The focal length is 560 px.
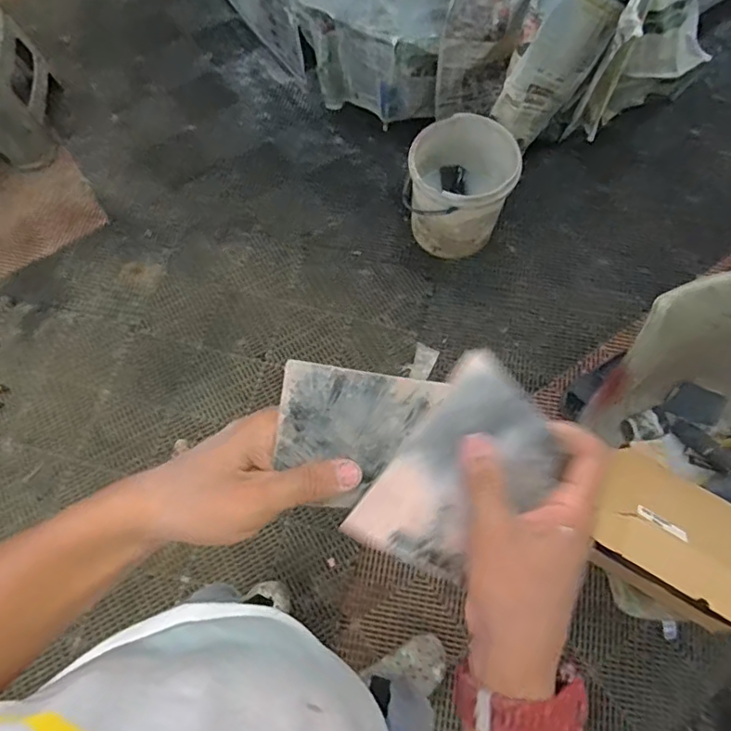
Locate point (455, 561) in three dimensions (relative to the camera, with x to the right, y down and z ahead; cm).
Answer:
(5.9, 13.0, 37.0)

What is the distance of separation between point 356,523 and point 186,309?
143.8 centimetres

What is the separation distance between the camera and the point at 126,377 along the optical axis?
1.645 meters

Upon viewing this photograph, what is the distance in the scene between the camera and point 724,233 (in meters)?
1.723

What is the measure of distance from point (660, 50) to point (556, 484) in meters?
1.728

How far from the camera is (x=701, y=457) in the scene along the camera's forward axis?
1.098 m

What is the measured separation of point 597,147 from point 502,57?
1.877ft

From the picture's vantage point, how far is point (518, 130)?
1633mm

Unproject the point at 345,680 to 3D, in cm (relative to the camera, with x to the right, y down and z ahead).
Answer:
(-1.5, 24.2, 43.0)

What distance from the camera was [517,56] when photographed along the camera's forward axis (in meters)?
1.423

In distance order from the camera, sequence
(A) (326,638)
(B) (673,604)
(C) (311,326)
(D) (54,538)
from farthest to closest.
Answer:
1. (C) (311,326)
2. (A) (326,638)
3. (B) (673,604)
4. (D) (54,538)

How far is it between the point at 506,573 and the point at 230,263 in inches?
60.38

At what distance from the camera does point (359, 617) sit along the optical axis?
137.9cm

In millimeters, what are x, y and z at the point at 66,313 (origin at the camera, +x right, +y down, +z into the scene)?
(-868, -152, 1628)

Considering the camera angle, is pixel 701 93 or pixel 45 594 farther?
pixel 701 93

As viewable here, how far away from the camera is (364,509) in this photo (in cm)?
37.5

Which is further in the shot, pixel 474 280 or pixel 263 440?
pixel 474 280

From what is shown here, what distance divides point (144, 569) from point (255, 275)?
86.9cm

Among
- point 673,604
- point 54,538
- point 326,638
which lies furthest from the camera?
point 326,638

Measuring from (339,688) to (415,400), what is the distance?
0.747 feet

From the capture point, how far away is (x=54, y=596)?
13.00 inches

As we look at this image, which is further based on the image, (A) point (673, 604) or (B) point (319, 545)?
(B) point (319, 545)

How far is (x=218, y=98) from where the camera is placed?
2005 mm
